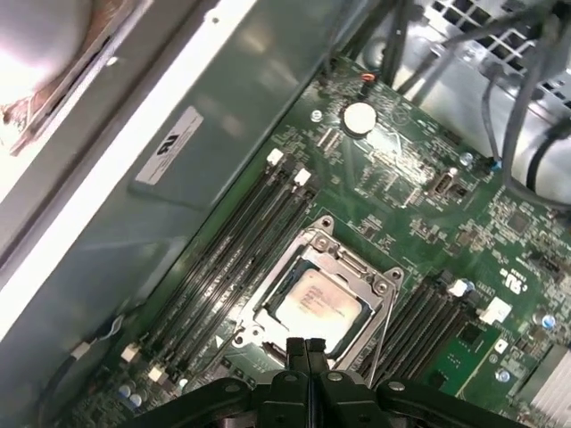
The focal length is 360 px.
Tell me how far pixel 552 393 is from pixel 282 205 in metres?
0.20

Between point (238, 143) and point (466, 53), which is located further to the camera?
point (466, 53)

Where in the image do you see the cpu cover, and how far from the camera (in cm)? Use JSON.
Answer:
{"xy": [354, 264], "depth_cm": 22.1}

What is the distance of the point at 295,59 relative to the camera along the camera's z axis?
7.08 inches

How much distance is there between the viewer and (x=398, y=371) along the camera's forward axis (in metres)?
0.22

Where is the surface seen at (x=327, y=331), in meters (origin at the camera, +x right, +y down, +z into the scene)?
(0.027, 0.070, 0.218)

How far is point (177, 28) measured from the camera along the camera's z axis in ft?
0.26

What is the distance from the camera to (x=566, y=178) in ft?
0.79

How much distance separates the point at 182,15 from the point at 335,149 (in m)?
0.16

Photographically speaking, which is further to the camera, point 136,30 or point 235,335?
point 235,335

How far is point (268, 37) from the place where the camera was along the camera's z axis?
13.2 cm

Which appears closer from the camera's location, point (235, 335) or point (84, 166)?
point (84, 166)

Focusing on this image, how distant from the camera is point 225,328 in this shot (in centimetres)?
22.7

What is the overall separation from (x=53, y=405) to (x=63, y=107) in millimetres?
196

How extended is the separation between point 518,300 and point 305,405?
19.5 centimetres

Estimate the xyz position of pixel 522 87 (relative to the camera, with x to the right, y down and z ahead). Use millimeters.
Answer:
(115, -63, 168)

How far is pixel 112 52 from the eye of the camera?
80mm

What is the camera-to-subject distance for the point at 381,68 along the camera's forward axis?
240 mm
